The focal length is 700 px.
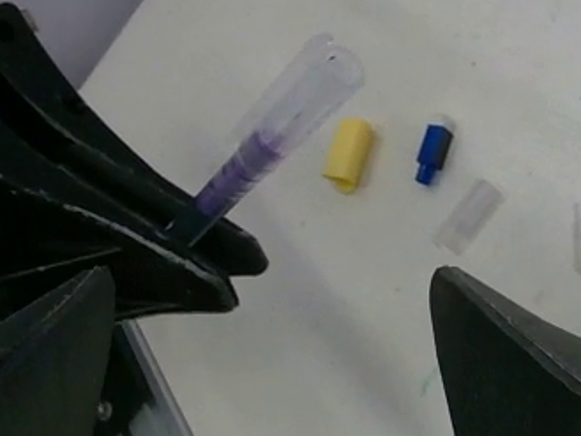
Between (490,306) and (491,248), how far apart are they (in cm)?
25.4

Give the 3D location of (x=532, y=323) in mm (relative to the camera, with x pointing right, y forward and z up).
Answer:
(38, 110, -16)

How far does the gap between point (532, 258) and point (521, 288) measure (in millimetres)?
16

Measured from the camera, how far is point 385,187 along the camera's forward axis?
0.416 metres

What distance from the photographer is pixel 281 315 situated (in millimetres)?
435

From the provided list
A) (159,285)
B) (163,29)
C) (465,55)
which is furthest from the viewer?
(163,29)

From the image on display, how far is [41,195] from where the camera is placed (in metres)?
0.196

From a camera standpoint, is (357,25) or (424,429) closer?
(424,429)

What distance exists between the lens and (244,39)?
551 millimetres

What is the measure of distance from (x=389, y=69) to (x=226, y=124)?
14.5 centimetres

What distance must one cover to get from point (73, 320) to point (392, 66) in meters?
0.358

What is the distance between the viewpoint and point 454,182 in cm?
38.7

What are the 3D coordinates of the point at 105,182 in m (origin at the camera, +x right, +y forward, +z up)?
(-0.057, 0.213, 0.011)

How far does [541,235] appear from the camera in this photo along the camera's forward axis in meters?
0.346

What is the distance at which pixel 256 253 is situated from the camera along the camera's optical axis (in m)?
0.211

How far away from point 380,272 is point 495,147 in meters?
0.094

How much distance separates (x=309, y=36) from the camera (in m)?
0.502

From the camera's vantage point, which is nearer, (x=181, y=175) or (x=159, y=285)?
(x=159, y=285)

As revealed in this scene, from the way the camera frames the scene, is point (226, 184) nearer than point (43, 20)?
Yes

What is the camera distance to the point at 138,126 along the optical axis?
60.9cm

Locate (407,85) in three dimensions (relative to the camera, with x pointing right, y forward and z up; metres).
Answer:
(0.073, 0.431, 0.083)

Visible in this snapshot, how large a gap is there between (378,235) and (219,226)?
0.215 meters

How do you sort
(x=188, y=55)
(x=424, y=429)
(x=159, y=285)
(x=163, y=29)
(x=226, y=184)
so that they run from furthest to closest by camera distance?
(x=163, y=29)
(x=188, y=55)
(x=424, y=429)
(x=159, y=285)
(x=226, y=184)
